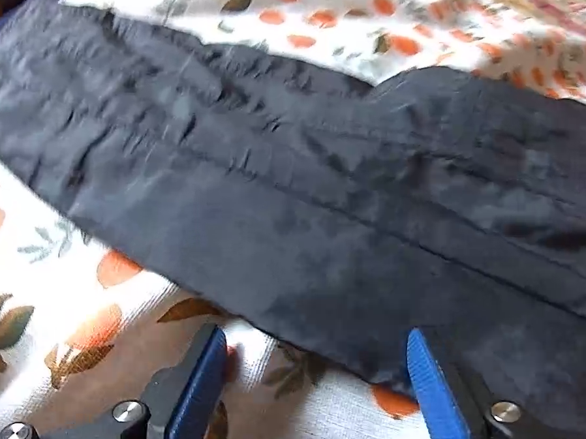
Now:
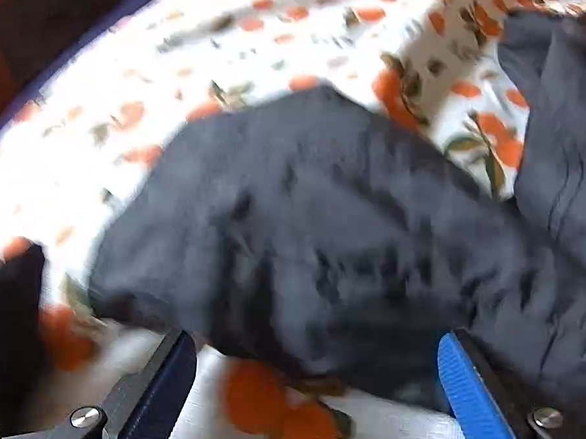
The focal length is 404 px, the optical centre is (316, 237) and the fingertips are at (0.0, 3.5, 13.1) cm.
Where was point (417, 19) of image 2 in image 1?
[458, 70]
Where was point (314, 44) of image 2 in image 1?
[334, 59]
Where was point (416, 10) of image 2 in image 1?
[460, 59]
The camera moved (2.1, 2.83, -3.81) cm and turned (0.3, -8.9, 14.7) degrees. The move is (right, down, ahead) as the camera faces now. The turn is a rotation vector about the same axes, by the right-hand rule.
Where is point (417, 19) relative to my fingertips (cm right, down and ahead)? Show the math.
In image 1: (458, 70)
Lens distortion: significant, but it mostly cancels in the depth
Corrected for the turn = (458, 70) rotated by (-0.3, 8.9, -14.7) degrees = (481, 22)
Shift in x = 481 - 417 = 64 px
Pixels from centre = 481 - 316 = 165 px
Depth = (focal length * move right - pixels from centre * move ahead) / shift = (404 * 2.1 - 165 * (-3.81)) / 64 = (848.4 - (-628.65)) / 64 = 1477.05 / 64 = 23.1 cm
Right of the camera ≈ 6.6 cm
Down from the camera ≈ -14.3 cm
From the fingertips = (right, down, depth) - fingertips = (6.6, -14.3, 23.1) - (0.0, 3.5, 13.1) = (6.6, -17.8, 10.0) cm
Between the fingers? no
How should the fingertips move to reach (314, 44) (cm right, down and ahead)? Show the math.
In image 1: (334, 59)
Lens distortion: significant, but it mostly cancels in the depth
Corrected for the turn = (334, 59) rotated by (-0.3, 8.9, -14.7) degrees = (351, 53)
Shift in x = 351 - 314 = 37 px
Pixels from centre = 351 - 316 = 35 px
Depth = (focal length * move right - pixels from centre * move ahead) / shift = (404 * 2.1 - 35 * (-3.81)) / 37 = (848.4 - (-133.35)) / 37 = 981.75 / 37 = 26.5 cm
Right of the camera ≈ -0.1 cm
Down from the camera ≈ -13.8 cm
From the fingertips = (right, down, depth) - fingertips = (-0.1, -13.8, 26.5) - (0.0, 3.5, 13.1) = (-0.1, -17.3, 13.4) cm
Between the fingers? no
